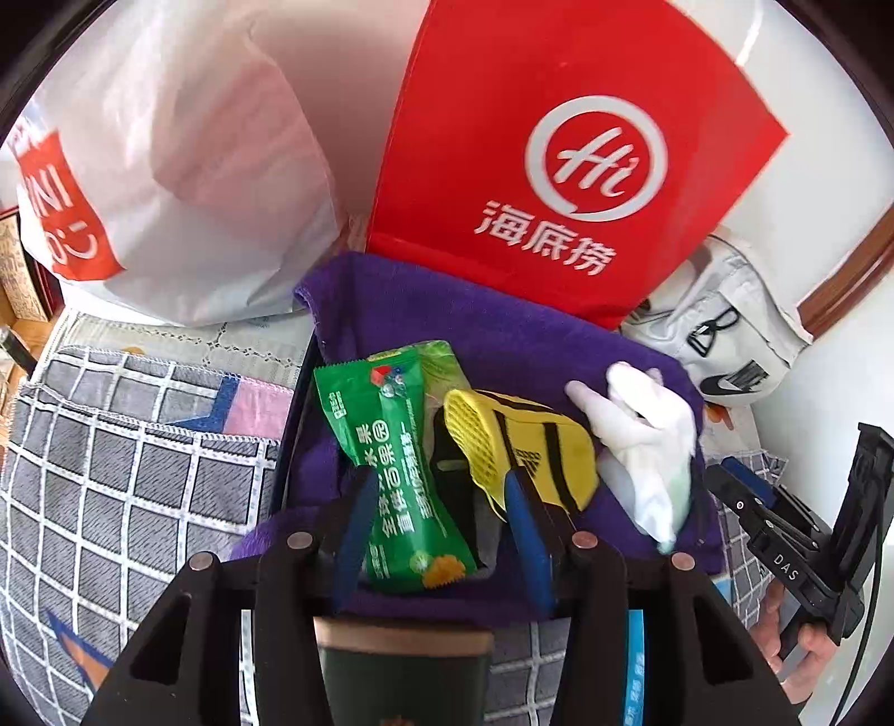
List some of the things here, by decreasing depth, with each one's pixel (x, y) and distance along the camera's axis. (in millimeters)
1. purple fabric storage bin: [361, 305], 218 mm
2. green snack bag: [442, 372], 201 mm
3. white cloth glove: [648, 429], 187 mm
4. green snack bag: [374, 409], 171 mm
5. yellow adidas pouch: [497, 433], 164 mm

